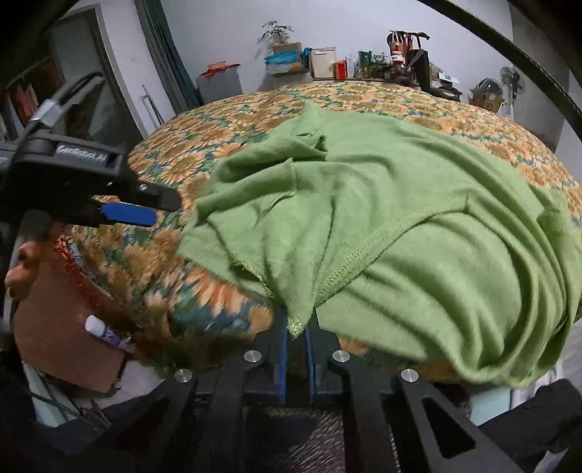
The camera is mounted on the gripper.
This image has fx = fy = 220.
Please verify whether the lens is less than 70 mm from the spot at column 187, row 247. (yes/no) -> no
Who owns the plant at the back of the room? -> I can't tell from the photo who owns the plant.
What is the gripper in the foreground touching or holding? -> The gripper's tips are at the edge of a green piece of fabric and appear to be pinching it.
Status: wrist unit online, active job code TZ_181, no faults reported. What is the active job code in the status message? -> The active job code is TZ_181.
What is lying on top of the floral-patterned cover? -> A green piece of fabric
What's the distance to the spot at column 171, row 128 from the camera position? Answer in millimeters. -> 495
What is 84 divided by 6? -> 84 divided by 6 is 14.
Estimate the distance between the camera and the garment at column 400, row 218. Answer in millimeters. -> 135
